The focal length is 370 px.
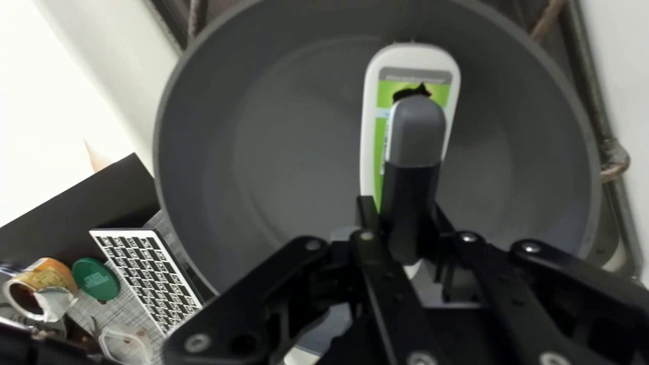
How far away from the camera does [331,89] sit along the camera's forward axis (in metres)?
0.193

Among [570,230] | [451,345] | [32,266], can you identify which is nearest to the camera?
[451,345]

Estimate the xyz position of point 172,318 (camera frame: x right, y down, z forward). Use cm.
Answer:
(-25.2, 22.0, 60.6)

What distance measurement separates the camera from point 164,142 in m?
0.183

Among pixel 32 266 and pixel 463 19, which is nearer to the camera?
pixel 463 19

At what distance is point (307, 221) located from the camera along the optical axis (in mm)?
246

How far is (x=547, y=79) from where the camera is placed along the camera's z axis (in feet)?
0.445

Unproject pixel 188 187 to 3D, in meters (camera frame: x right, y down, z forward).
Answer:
(-0.077, 0.002, 0.207)

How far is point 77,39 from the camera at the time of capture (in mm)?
248

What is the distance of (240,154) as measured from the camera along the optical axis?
217mm

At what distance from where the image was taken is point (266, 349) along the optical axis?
0.086 meters

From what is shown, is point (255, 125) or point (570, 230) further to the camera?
point (255, 125)

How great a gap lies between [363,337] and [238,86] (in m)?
0.139

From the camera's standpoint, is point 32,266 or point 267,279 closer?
point 267,279

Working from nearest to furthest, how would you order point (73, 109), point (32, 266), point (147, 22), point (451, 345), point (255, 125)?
point (451, 345)
point (255, 125)
point (147, 22)
point (32, 266)
point (73, 109)

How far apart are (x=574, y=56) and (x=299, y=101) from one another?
0.148m

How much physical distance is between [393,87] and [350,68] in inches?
1.58

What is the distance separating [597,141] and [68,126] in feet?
5.644

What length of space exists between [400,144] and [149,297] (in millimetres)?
607

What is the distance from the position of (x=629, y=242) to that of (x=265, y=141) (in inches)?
9.38

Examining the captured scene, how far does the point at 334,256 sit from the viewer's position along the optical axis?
12.5 centimetres

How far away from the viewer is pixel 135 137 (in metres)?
0.271

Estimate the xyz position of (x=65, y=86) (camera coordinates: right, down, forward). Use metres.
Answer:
(-0.969, -0.361, 1.380)
